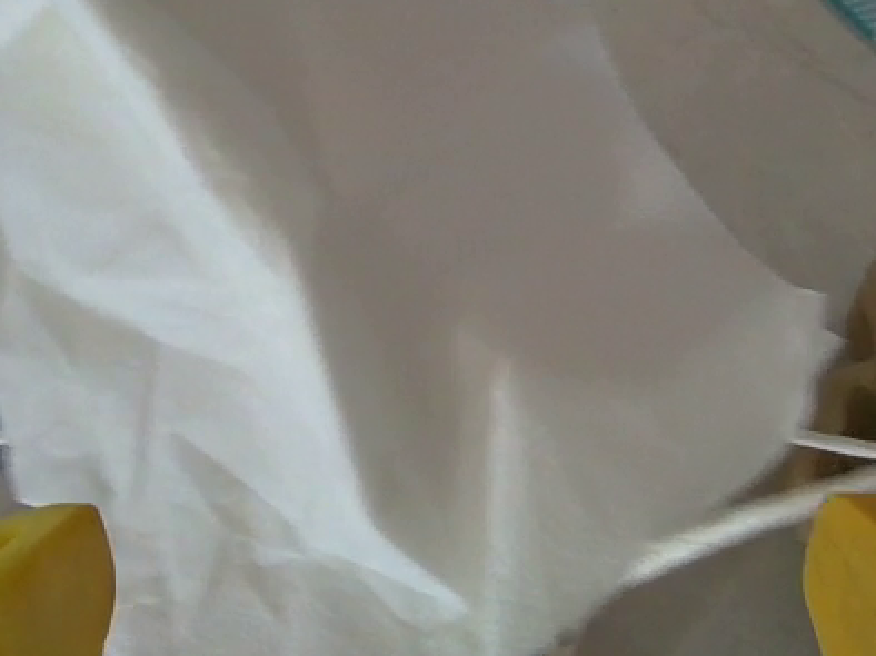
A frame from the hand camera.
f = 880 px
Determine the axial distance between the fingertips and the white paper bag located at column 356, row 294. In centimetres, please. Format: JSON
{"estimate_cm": 6.9}

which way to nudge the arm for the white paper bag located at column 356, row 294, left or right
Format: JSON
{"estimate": "left"}

